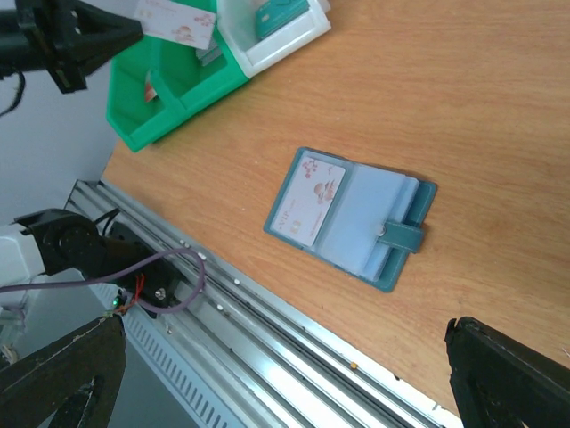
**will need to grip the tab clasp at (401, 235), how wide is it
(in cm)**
My estimate is 2.1 centimeters.

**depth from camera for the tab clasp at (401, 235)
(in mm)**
288 millimeters from the camera.

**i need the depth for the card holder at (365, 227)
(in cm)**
Depth: 30.7 centimeters.

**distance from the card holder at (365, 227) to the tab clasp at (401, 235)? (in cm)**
Looks like 3.2 centimeters.

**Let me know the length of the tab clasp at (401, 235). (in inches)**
Around 1.3 inches, longest side.

